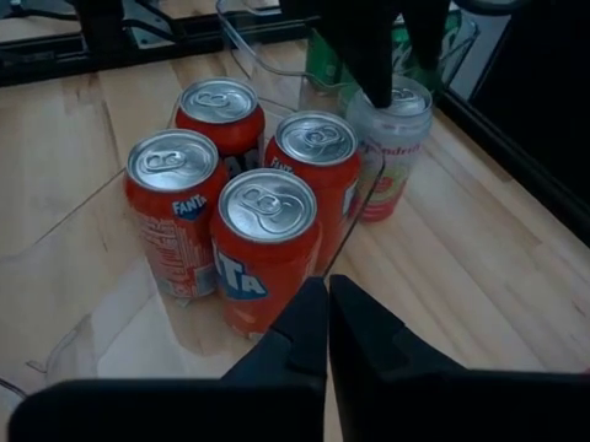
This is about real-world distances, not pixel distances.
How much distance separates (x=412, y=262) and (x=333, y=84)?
244mm

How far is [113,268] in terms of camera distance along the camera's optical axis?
1.084 ft

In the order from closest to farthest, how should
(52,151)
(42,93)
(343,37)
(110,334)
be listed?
(343,37), (110,334), (52,151), (42,93)

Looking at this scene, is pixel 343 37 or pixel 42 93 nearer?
pixel 343 37

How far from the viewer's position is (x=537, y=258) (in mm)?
376

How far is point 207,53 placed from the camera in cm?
56.3

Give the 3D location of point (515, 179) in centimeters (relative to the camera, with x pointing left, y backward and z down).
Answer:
(-24.0, -44.3, -4.5)

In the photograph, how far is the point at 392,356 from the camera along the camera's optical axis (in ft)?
0.208

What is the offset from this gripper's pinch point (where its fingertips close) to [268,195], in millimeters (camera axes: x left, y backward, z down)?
(21, -116, -33)

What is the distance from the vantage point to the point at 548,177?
0.425 meters

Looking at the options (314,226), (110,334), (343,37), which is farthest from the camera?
(110,334)

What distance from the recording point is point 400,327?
7.4cm

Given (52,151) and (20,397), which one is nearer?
(20,397)

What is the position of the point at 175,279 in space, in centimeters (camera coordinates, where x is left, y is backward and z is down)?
(8.6, -28.1, 4.2)

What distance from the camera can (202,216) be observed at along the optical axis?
0.776 feet

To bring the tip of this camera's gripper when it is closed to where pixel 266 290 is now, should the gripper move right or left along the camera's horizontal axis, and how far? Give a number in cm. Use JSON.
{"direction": "left", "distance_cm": 2.3}

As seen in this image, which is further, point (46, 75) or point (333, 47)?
point (46, 75)

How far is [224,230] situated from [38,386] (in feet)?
0.608

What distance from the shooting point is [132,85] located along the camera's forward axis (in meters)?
0.501

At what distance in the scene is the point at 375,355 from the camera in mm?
64

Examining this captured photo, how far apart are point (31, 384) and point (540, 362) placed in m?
0.372

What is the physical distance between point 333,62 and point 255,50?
6.38 inches

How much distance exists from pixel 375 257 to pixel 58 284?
0.269m

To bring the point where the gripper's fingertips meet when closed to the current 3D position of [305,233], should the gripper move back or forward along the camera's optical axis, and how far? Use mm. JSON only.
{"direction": "forward", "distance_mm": 105}

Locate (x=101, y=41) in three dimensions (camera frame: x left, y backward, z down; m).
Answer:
(0.245, -0.493, -0.228)

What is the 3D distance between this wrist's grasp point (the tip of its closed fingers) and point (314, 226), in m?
0.112

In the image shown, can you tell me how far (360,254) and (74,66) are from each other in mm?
434
